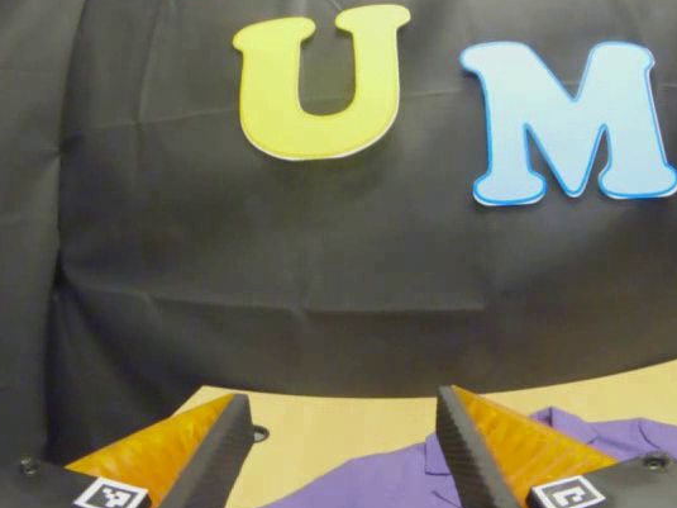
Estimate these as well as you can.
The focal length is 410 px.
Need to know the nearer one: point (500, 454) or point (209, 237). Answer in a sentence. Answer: The closer one is point (500, 454).
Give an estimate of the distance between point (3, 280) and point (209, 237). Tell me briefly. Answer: Somewhere around 0.522 m.
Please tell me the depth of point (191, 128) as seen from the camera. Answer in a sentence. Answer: It's about 0.737 m away.
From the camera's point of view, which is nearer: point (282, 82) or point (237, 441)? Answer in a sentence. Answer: Pretty sure it's point (237, 441).
